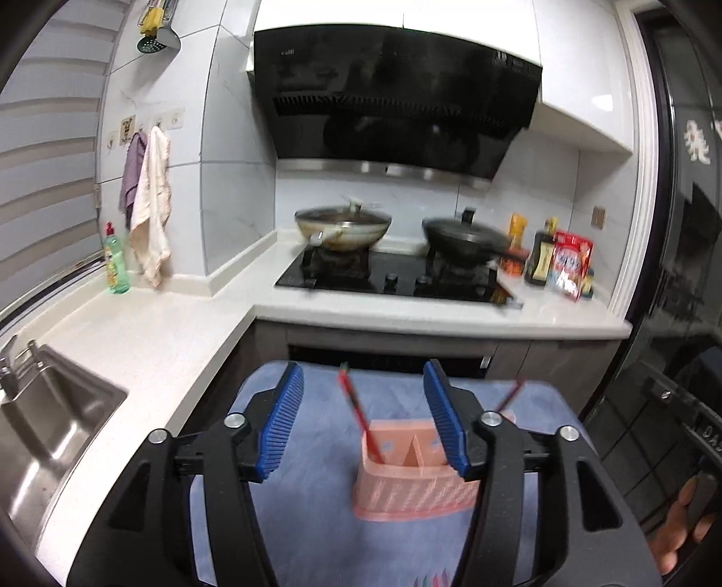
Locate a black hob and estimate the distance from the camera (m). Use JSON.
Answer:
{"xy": [392, 275], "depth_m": 0.810}

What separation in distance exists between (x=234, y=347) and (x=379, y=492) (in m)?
0.47

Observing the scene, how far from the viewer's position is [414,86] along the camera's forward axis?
2.119 feet

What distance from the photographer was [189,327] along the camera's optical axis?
53.8cm

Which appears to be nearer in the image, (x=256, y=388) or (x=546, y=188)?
(x=256, y=388)

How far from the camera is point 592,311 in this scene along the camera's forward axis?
78.6 centimetres

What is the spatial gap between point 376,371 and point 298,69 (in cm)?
93.0

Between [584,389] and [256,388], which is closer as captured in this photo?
[256,388]

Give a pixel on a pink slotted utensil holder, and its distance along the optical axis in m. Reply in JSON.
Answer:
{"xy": [406, 492], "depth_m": 0.244}

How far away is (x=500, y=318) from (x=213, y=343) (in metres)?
0.72

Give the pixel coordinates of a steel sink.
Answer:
[45,428]

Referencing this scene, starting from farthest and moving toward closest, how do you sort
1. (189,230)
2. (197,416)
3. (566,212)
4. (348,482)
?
(566,212), (189,230), (197,416), (348,482)

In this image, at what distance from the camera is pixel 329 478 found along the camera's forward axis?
33.4 cm

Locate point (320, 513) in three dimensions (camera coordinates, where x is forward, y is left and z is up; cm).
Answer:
(27.8, 5.5, -29.1)

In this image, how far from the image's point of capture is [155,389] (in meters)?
0.36

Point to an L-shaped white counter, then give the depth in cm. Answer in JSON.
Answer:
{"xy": [180, 325], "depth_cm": 53.8}

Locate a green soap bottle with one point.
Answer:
[116, 267]

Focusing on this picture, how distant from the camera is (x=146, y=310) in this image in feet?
1.88

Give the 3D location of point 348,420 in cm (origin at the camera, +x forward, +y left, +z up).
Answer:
(44.1, 2.3, -21.8)

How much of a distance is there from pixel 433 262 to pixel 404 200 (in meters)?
0.30

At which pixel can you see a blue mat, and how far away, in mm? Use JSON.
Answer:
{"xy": [325, 406], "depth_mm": 465}

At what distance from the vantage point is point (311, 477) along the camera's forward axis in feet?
1.09

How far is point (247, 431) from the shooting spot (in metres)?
0.07
